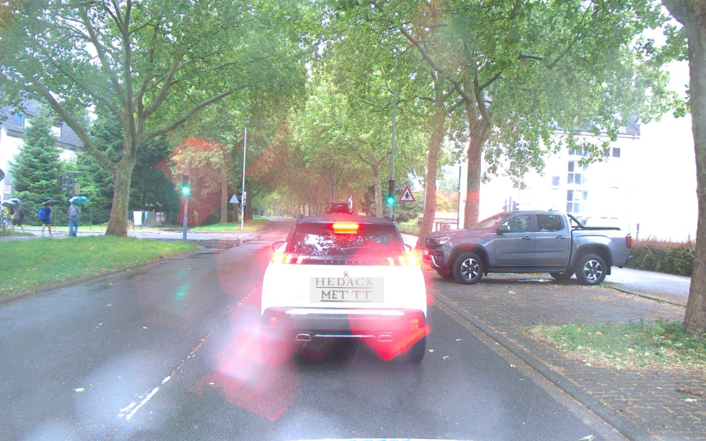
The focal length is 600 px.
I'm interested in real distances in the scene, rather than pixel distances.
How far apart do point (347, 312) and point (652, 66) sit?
36.1 feet

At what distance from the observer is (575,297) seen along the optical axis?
12589 mm

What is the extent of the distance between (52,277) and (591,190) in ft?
168

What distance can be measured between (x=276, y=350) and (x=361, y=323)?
85cm

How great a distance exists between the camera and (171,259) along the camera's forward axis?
20961 millimetres

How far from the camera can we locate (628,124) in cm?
2041

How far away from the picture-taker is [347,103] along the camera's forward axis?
35390 mm

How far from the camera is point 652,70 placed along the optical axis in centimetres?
1367

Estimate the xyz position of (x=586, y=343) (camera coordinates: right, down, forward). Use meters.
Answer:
(2.79, 1.40, 7.21)

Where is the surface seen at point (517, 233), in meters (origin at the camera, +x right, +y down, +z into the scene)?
(4.14, 0.31, 15.13)

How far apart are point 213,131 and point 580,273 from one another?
150ft

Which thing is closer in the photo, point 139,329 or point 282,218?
point 282,218

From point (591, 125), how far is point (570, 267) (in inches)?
305

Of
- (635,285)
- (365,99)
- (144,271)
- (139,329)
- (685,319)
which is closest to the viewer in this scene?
(685,319)

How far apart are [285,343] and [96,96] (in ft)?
87.0

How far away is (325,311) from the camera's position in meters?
5.95

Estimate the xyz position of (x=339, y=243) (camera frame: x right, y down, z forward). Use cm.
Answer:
(-14, 22, 597)

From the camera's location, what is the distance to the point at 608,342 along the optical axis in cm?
722

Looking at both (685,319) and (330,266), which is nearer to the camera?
(330,266)

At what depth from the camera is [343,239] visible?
5985 millimetres

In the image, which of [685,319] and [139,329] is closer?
[685,319]

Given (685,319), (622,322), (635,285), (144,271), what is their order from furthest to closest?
1. (144,271)
2. (635,285)
3. (622,322)
4. (685,319)

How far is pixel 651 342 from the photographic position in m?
7.10
